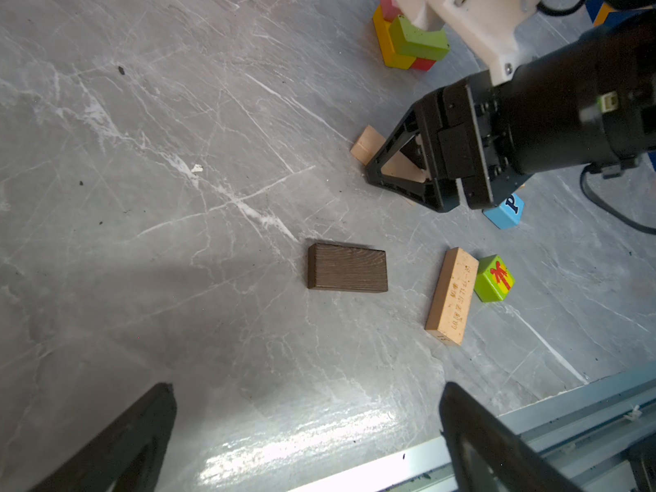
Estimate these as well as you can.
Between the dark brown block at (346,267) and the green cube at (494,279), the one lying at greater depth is the green cube.
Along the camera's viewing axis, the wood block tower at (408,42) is 27.3cm out.
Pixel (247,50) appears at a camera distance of 22.8cm.
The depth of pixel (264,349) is 18.1cm.
